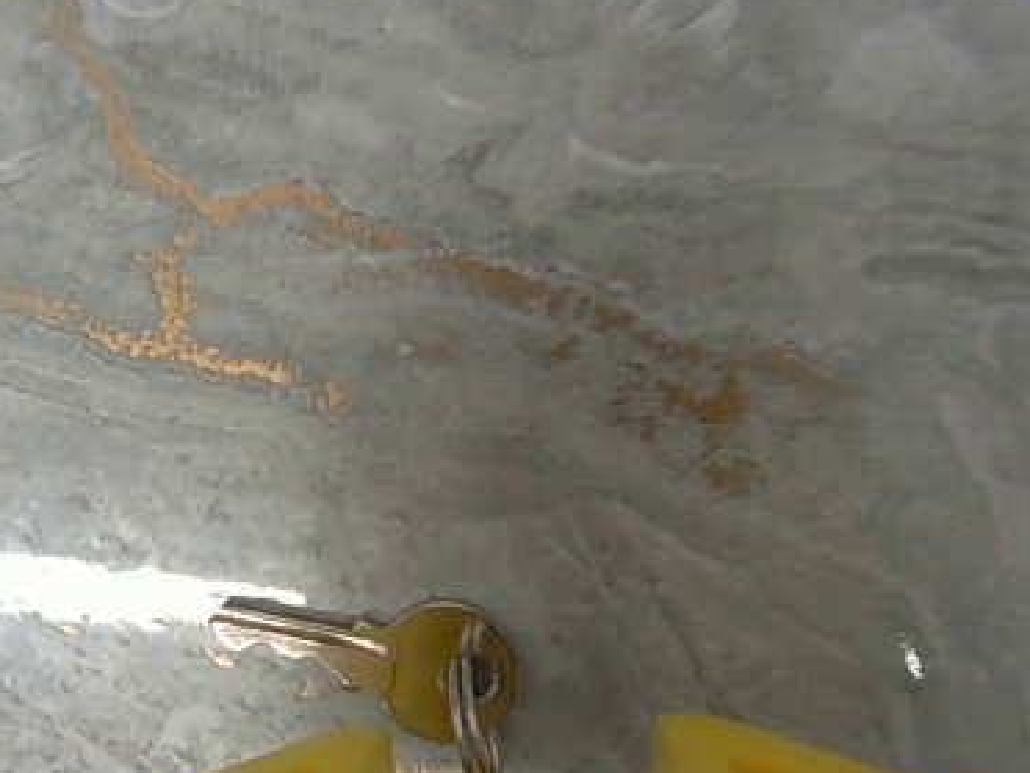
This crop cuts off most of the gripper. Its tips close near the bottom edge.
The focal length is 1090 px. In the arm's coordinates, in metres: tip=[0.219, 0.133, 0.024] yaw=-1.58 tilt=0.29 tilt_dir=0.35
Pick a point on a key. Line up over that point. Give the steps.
Key: at (400, 658)
Spot straight below the gripper: (536, 700)
Gap right in the image ≈ -0.013 m
Gap up in the image ≈ 0.005 m
Image right, in the arm's axes = (cos(yaw), sin(yaw)) = (cos(-1.58), sin(-1.58)) = (-0.009, -1.000)
Image up, in the arm's axes = (-sin(yaw), cos(yaw)) = (1.000, -0.009)
Move = gap right × image right + gap up × image up = -0.013 × (-0.009, -1.000) + 0.005 × (1.000, -0.009) = (0.005, 0.013) m
Goal = tip + move = (0.219, 0.133) + (0.005, 0.013) = (0.224, 0.146) m
Length of the move = √(0.005² + 0.013²) = 0.014 m
Lined up before moving (within 0.02 m)? 0.014 < 0.02, so yes
